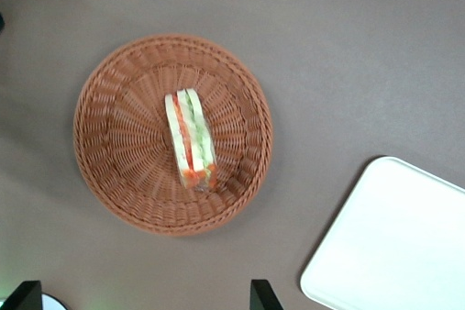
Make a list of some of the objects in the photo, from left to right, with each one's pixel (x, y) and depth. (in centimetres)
1. brown wicker basket: [124, 151], 57.2 cm
2. wrapped sandwich: [193, 144], 46.1 cm

